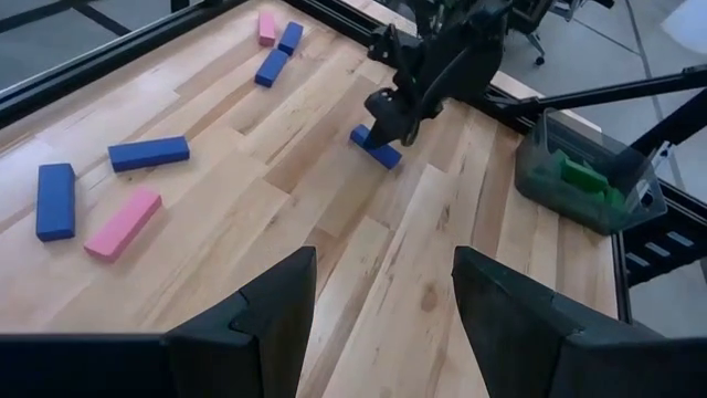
Q: How far is it from the fingertips to the pink block at 108,242 (millimeters)? Digits only.
A: 309
Q: is the blue block at 55,187 left of the jaws
Reply YES or NO.
A: YES.
Q: Would the blue block at 55,187 remain out ahead of the end effector after it moves 99 millimeters forward? Reply YES or NO.
A: YES.
